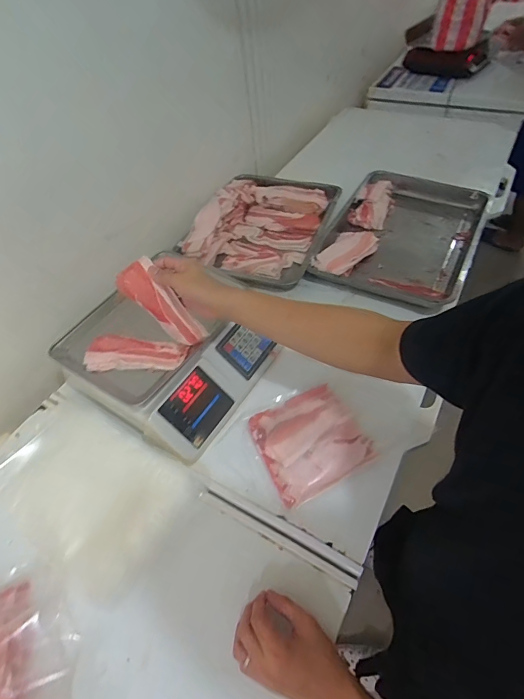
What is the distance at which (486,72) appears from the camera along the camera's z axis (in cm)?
143.6

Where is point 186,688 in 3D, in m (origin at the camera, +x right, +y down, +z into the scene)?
(-0.097, 0.437, 0.502)

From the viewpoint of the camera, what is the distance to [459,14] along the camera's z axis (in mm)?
1344

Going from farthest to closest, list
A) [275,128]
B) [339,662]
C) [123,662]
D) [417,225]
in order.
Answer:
[275,128] > [417,225] > [123,662] > [339,662]

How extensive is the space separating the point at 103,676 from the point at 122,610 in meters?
0.072

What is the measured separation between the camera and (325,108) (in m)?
1.320

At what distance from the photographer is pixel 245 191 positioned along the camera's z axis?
1.095m

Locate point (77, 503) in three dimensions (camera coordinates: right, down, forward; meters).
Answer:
(-0.299, 0.249, 0.632)

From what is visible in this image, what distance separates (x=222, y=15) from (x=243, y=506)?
1118mm

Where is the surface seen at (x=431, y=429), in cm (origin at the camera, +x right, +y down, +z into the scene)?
(29.2, 13.7, 67.1)

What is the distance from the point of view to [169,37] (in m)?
1.067

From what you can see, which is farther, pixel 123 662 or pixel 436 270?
pixel 436 270

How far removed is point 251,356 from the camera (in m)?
0.766

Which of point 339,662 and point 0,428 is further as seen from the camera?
point 0,428

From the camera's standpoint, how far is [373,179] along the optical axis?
1.053 m

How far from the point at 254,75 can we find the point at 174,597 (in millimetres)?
1250

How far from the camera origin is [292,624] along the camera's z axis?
480 millimetres

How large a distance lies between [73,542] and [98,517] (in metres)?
0.047

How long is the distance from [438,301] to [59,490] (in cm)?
78.6

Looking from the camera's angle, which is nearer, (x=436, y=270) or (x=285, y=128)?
(x=436, y=270)

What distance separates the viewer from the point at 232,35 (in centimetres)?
98.8

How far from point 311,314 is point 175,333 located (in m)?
0.254

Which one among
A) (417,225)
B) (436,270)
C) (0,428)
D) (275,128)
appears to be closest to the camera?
(0,428)
